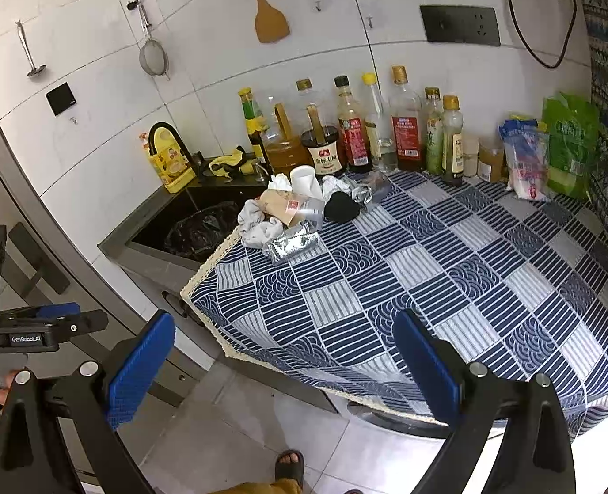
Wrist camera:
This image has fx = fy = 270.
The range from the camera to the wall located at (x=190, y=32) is 59 cm.
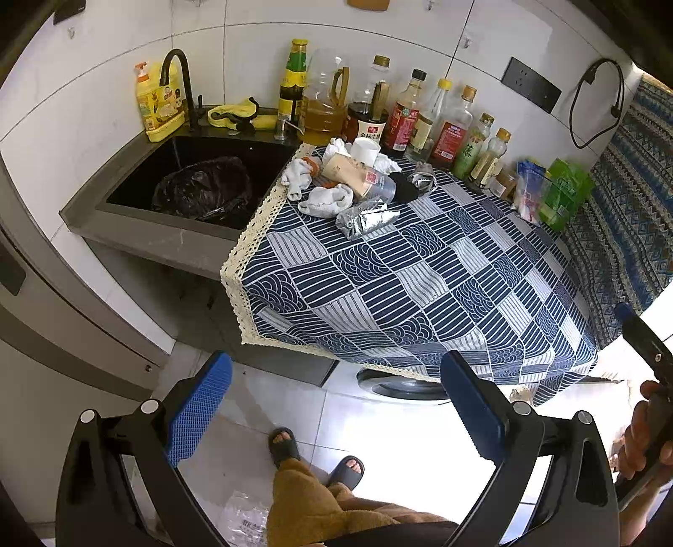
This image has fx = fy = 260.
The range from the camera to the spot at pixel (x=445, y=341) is 38 cm.
